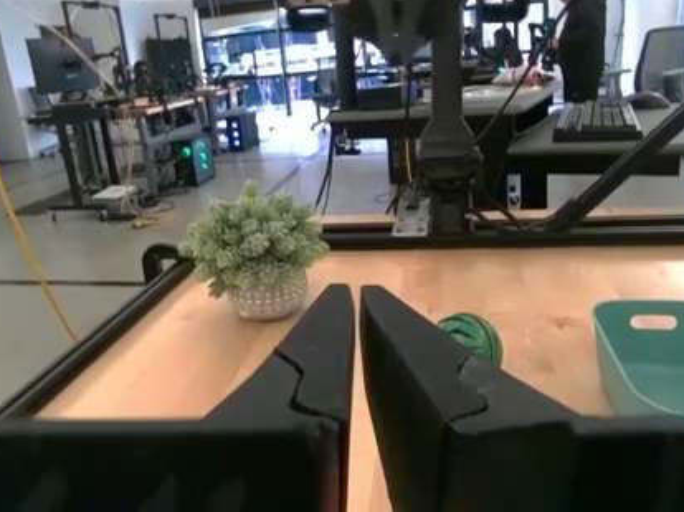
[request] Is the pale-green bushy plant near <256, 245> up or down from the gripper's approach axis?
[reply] Move down.
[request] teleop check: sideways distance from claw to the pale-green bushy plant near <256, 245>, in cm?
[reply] Close to 6.4 centimetres left.
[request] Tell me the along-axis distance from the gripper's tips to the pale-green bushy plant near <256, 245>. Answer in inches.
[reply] 15.6 inches from the fingertips.
